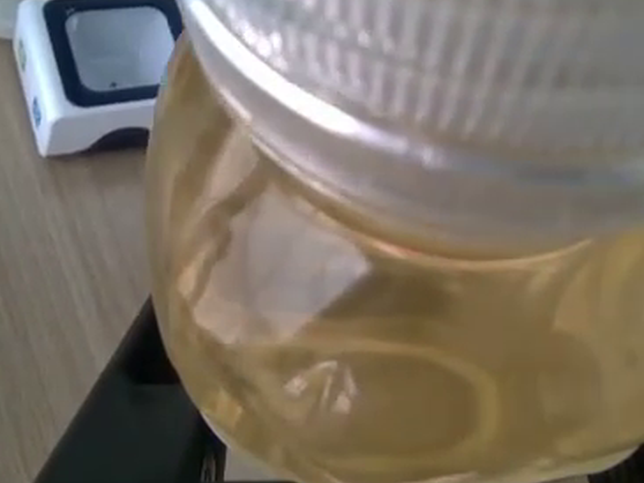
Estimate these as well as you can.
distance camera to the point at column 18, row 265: 0.363 meters
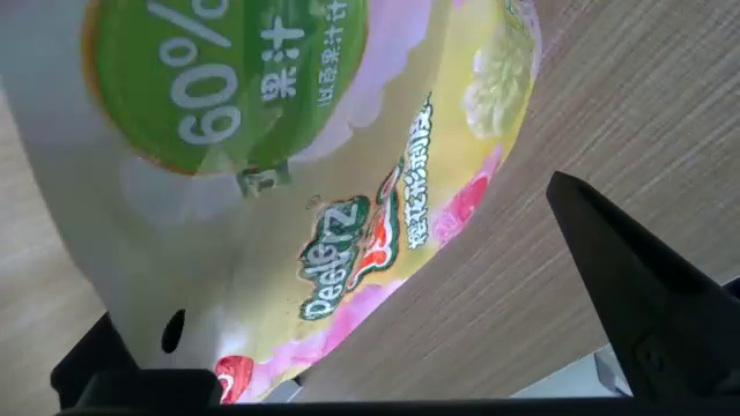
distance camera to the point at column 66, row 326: 0.569 meters
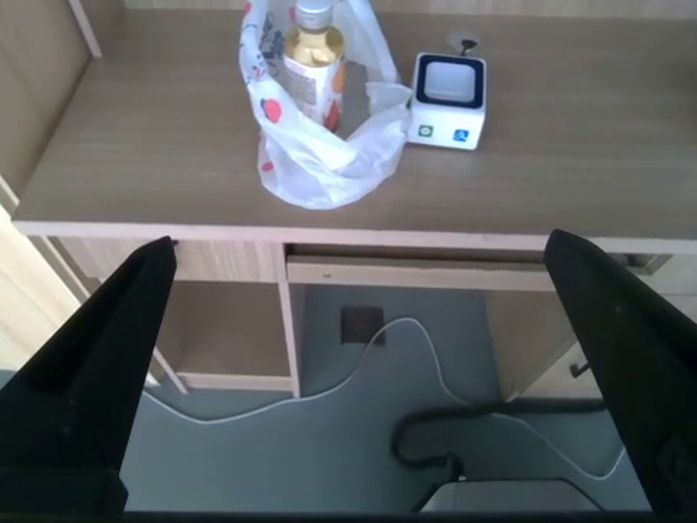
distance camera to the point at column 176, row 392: 1.139 meters
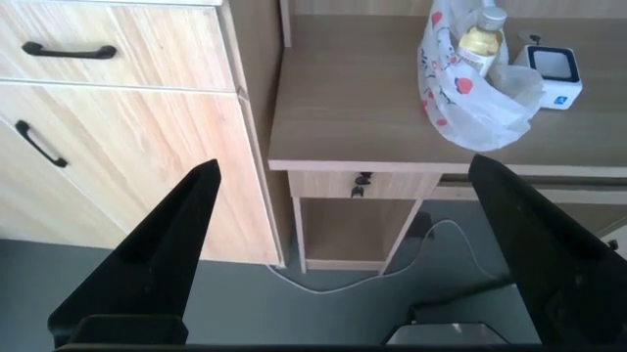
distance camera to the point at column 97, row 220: 0.920 meters
